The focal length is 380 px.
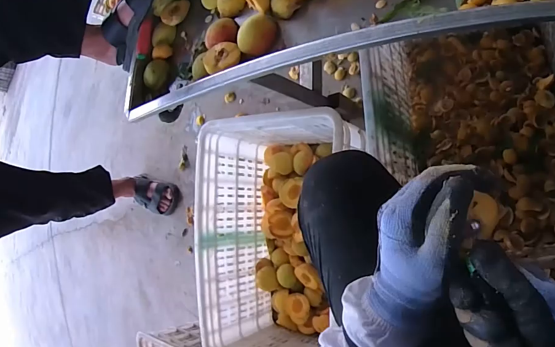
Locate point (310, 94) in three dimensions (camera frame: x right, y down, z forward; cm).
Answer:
(7.0, -17.8, 85.0)

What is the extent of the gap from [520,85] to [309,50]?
0.483 metres

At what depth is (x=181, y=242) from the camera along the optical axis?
1.325 metres

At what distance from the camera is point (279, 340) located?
89.3 cm

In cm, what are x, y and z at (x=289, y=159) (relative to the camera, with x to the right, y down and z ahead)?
(2.9, -3.4, 93.2)

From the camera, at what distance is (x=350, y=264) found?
412mm

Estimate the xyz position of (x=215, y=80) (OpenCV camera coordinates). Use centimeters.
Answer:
(-10.3, -13.9, 56.9)

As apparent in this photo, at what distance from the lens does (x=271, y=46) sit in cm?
58.3

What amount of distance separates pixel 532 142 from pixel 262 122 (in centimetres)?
52.4

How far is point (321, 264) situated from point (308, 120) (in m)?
0.343

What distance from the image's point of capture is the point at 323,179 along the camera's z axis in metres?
0.440

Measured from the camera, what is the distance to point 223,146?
90.4cm

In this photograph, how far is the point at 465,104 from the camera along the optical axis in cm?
70.8

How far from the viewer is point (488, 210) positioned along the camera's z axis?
253 mm

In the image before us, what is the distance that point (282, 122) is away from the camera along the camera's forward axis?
0.755 m
